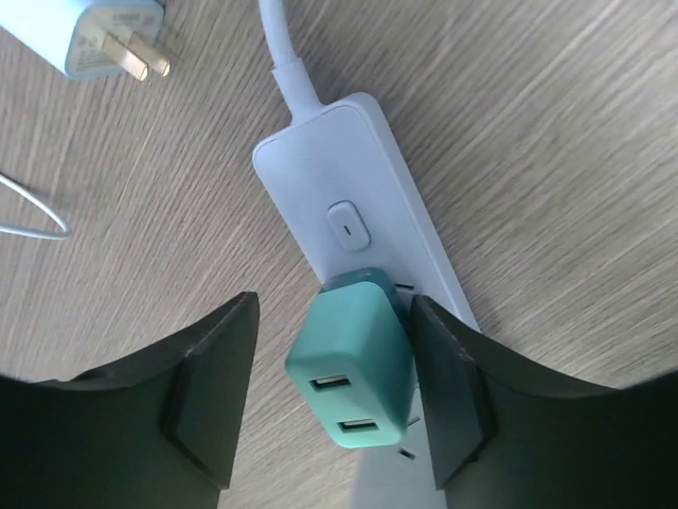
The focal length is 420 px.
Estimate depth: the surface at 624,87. 0.127 m.
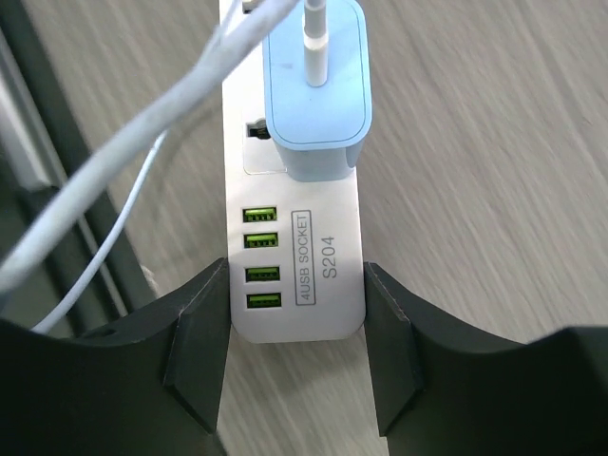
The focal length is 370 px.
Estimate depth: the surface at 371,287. 0.126 m.
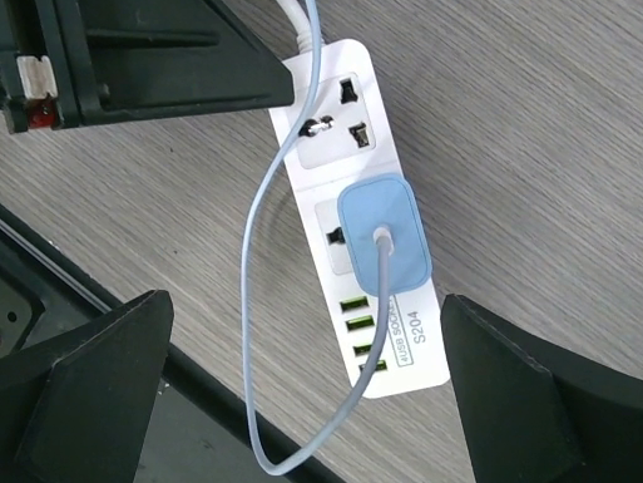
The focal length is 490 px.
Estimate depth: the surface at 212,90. 0.166 m.
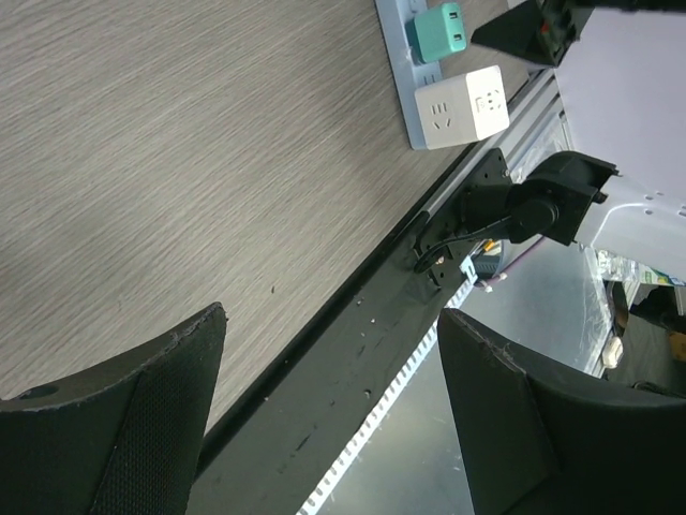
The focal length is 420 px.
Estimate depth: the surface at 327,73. 0.369 m.
